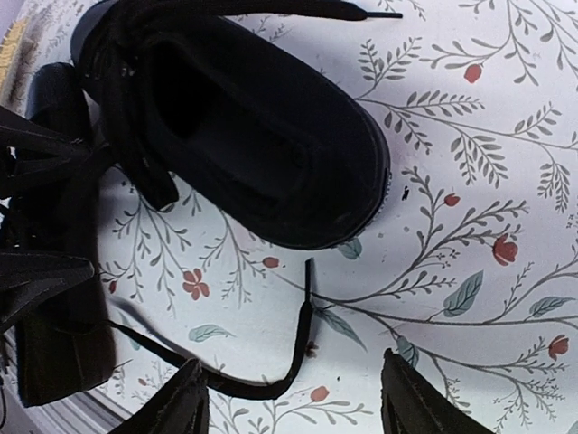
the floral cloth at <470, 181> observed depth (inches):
4.5
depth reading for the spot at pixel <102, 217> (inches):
7.6
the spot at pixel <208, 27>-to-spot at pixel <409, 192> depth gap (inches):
0.8
